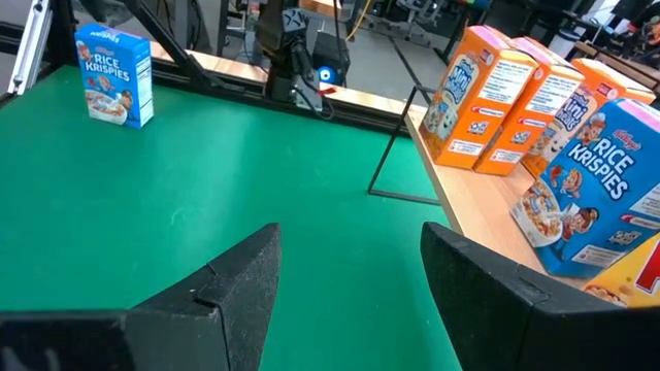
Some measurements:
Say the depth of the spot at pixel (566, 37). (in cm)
roughly 376.0 centimeters
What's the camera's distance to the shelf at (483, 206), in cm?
roughly 31.5 centimeters
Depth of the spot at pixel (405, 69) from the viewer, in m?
roughly 3.637 meters
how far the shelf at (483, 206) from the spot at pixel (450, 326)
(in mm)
roughly 251 millimeters
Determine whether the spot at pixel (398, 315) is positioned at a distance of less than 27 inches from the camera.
yes
